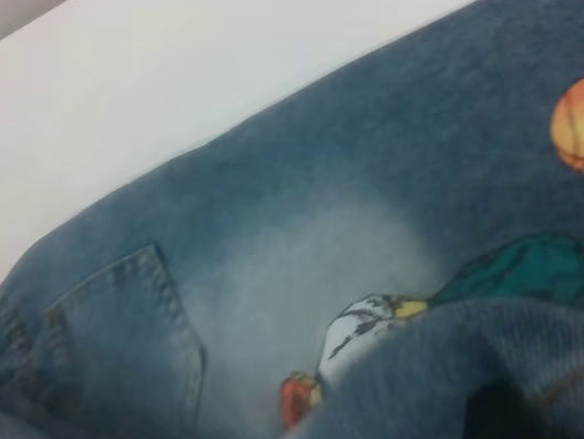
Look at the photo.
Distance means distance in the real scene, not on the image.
**How long would a straight line from point (x=88, y=176) to point (x=427, y=284) be?**
~9.4 inches

**Distance between point (x=153, y=53) and point (x=167, y=21) please**
~0.7 inches

**Which one is deeper in the image, point (x=286, y=404) or point (x=88, y=176)?**
Point (x=88, y=176)

